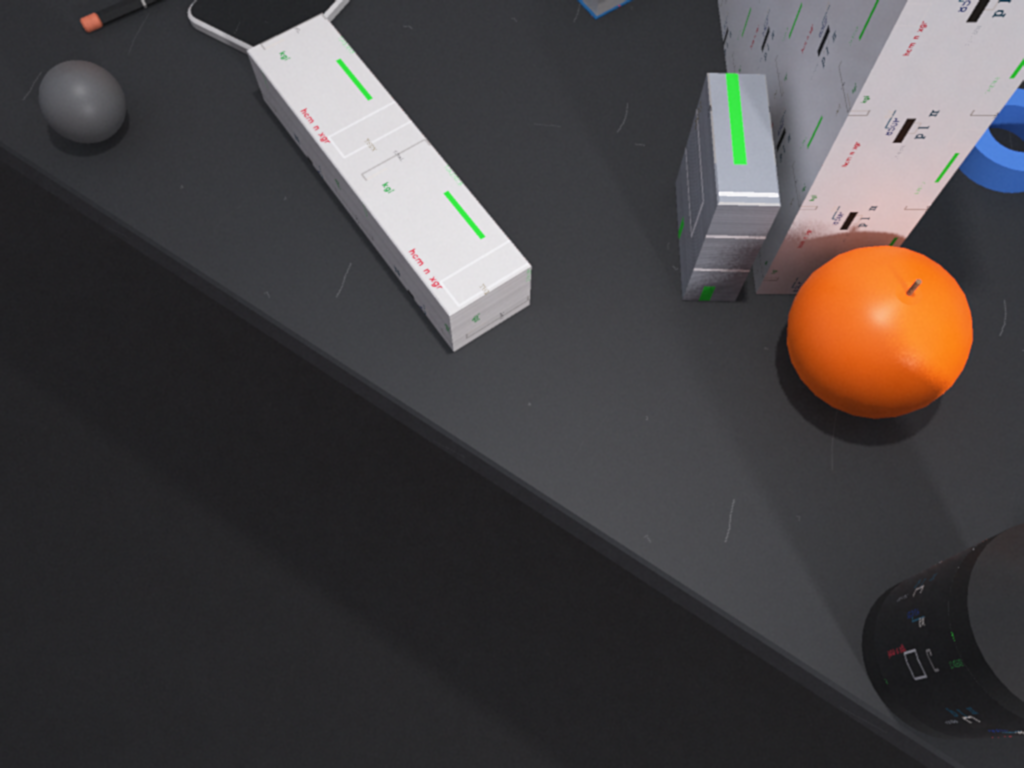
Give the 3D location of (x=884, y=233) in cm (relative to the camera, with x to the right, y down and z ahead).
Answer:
(17.1, -6.9, 41.5)

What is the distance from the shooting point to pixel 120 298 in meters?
1.19

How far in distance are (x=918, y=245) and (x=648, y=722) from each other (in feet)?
2.20

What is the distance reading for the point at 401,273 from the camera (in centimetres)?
45.5

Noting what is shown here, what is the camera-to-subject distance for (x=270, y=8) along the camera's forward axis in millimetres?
533

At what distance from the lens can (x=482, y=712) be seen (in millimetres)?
983

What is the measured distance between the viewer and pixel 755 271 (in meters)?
0.47

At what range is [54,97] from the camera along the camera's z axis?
46.7 centimetres

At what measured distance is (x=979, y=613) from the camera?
11.87 inches

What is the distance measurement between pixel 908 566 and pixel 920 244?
176 mm

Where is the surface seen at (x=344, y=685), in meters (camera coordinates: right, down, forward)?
(-0.185, 0.332, 0.993)

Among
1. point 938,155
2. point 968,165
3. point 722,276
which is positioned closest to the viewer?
point 938,155

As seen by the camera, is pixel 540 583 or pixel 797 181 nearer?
pixel 797 181

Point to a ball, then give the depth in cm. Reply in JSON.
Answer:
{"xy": [82, 101], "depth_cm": 46.8}

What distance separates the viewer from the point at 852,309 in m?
0.39

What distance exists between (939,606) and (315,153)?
14.14 inches

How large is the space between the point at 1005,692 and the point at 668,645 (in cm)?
74.0

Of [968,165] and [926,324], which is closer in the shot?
[926,324]
